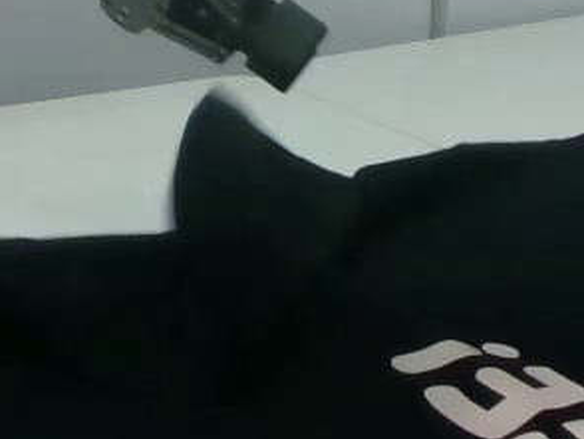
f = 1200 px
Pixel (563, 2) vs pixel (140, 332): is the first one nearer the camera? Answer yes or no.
No
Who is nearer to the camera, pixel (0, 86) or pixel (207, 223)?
pixel (207, 223)
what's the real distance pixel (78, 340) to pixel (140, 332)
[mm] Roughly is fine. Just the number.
24
